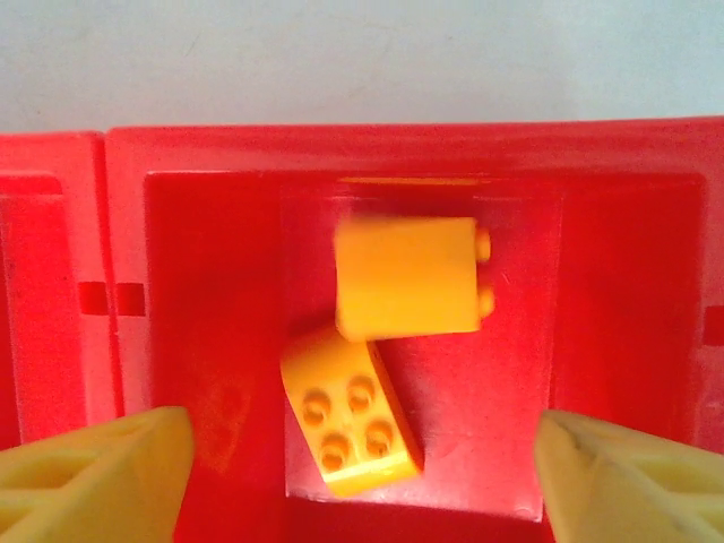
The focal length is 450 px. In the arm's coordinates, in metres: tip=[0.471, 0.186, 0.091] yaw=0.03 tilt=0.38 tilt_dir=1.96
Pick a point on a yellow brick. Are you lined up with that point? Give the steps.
Yellow brick: at (337, 387)
Going straight down, the gripper lands at: (391, 343)
Gap right in the image ≈ -0.015 m
Gap up in the image ≈ -0.009 m
Image right, in the arm's axes = (cos(yaw), sin(yaw)) = (cos(0.03), sin(0.03)) = (1.000, 0.030)
Image up, in the arm's axes = (-sin(yaw), cos(yaw)) = (-0.030, 1.000)
Move = gap right × image right + gap up × image up = -0.015 × (1.000, 0.030) + (-0.009) × (-0.030, 1.000) = (-0.015, -0.009) m
Goal = tip + move = (0.471, 0.186) + (-0.015, -0.009) = (0.456, 0.177) m
Distance to move = √((-0.015)² + (-0.009)²) = 0.017 m
Lined up (within 0.02 m)? 0.017 < 0.02, so yes
